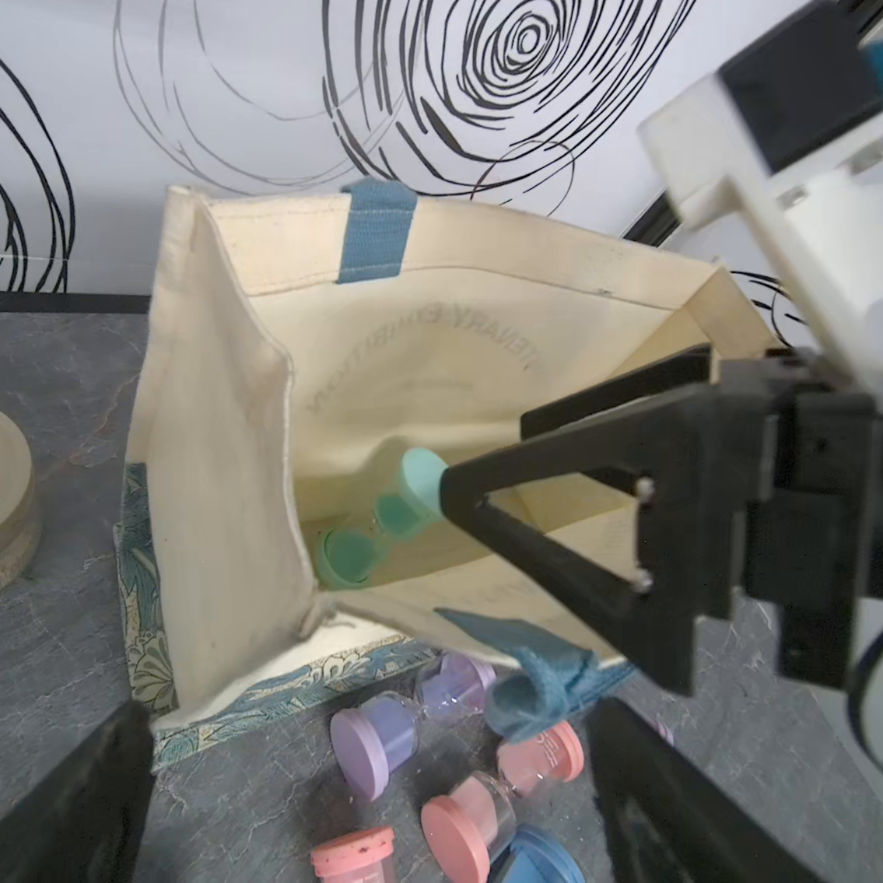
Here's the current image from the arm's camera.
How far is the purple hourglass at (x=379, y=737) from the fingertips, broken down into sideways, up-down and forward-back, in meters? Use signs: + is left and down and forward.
-0.006, 0.181, 0.116
